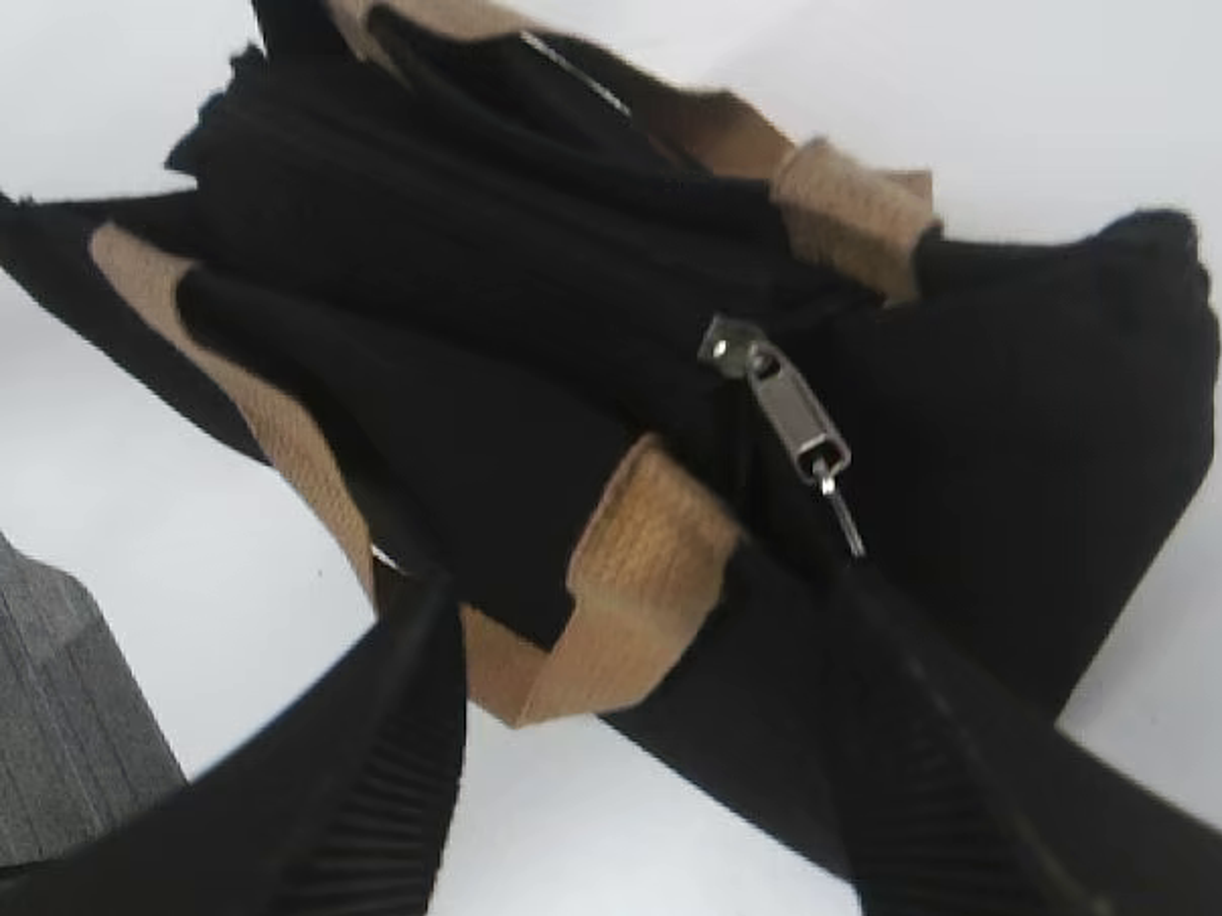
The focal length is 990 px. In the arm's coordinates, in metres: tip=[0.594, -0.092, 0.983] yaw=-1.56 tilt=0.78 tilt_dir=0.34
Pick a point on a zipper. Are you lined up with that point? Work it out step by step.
Zipper: at (736, 349)
Where the gripper would land if it went straight down: (835, 719)
Gap right in the image: about 0.007 m (measured in the arm's xy plane; from this camera angle, the point appears left of the landing spot)
Gap up in the image: about 0.054 m
Image right, in the arm's axes = (cos(yaw), sin(yaw)) = (cos(-1.56), sin(-1.56)) = (0.011, -1.000)
Image up, in the arm's axes = (-sin(yaw), cos(yaw)) = (1.000, 0.011)
Move = gap right * image right + gap up * image up = 0.007 * (0.011, -1.000) + 0.054 * (1.000, 0.011) = (0.054, -0.006) m
Goal = tip + move = (0.594, -0.092) + (0.054, -0.006) = (0.648, -0.098) m
Distance to move = sqrt(0.054^2 + (-0.006)^2) = 0.054 m
Lined up (within 0.02 m)? 0.054 >= 0.02, so no
